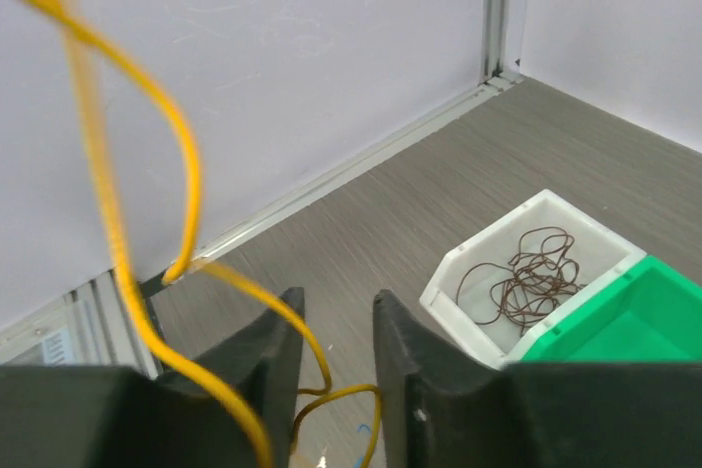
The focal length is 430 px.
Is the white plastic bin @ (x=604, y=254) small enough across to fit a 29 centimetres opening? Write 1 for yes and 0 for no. 1
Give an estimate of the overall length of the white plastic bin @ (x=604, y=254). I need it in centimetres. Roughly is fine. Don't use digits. Nineteen centimetres
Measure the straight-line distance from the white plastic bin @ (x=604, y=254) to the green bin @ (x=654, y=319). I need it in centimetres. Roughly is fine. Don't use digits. Eight centimetres
